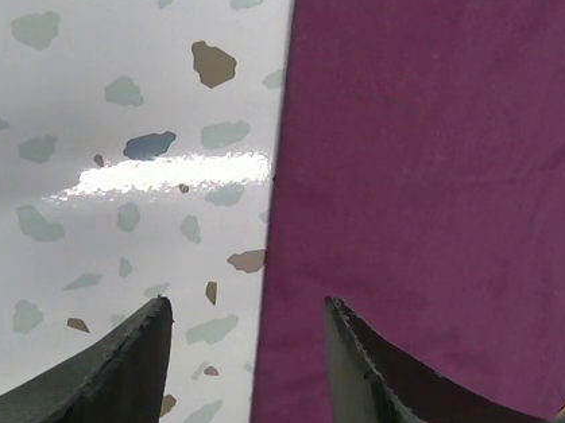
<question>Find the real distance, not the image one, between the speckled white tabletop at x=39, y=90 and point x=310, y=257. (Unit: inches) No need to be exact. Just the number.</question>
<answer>5</answer>
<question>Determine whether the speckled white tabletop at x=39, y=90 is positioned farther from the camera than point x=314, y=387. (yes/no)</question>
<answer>No</answer>
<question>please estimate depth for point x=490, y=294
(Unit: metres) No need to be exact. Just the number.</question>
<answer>0.35</answer>
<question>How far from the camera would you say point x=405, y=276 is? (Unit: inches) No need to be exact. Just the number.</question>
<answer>11</answer>
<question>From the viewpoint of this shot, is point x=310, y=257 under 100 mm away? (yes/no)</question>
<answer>No</answer>
